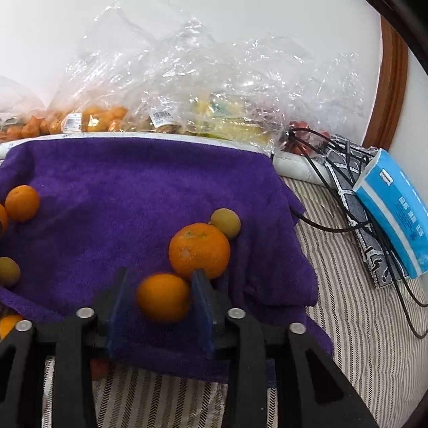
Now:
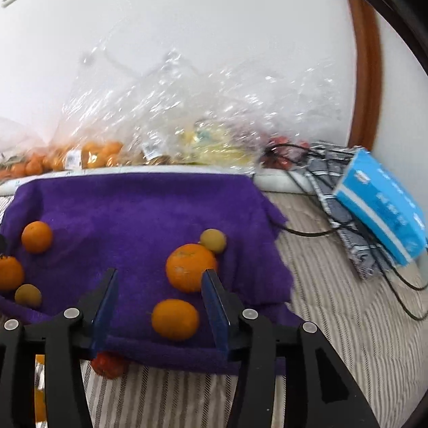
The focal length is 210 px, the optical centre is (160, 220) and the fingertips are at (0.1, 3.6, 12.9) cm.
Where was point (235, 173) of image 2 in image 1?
[253, 150]
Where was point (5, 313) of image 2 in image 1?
out of view
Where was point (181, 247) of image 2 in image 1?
[189, 226]
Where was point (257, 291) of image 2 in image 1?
[273, 287]
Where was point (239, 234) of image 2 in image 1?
[254, 218]
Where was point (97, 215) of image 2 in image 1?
[93, 182]
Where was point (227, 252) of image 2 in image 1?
[240, 237]
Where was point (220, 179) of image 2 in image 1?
[236, 154]
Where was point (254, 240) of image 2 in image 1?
[272, 226]
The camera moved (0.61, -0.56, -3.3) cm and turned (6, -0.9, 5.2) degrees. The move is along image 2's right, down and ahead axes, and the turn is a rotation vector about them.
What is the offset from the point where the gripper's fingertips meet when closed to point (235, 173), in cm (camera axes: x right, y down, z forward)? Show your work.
Same point in image 1: (253, 150)
Lens distortion: too large to triangulate
Depth ≈ 24.9 cm
Right of the camera ≈ 9.4 cm
Down from the camera ≈ -5.9 cm
Offset = (right, down, depth) - fingertips = (9.4, -5.9, 24.9) - (0.1, 3.6, 12.9) = (9.3, -9.5, 12.0) cm
Would the fingertips close on that exact spot? no
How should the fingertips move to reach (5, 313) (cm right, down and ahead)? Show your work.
Same point in image 1: out of view, so can't triangulate
Depth ≈ 15.0 cm
Right of the camera ≈ -15.4 cm
Down from the camera ≈ 9.2 cm
Offset = (right, down, depth) - fingertips = (-15.4, 9.2, 15.0) - (0.1, 3.6, 12.9) = (-15.5, 5.6, 2.1) cm
Would the fingertips close on that exact spot? no
